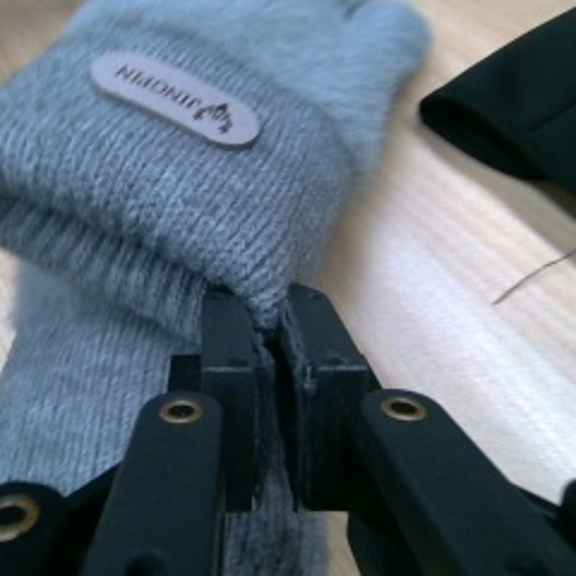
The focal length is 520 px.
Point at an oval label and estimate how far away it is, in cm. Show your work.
Position in the image: (176, 99)
Endpoints: (97, 59), (257, 134)
Apparent size = √((257 − 97)² + (134 − 59)²) = 177 px
Real size ≈ 4.0 cm
Depth = focal length × real size ÷ apparent size = 520 × 4.0 ÷ 177 = 11.8 cm
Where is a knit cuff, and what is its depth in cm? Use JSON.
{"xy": [248, 267], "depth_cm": 9.3}
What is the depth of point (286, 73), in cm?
17.2
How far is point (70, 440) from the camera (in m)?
0.098
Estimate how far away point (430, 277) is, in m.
0.156
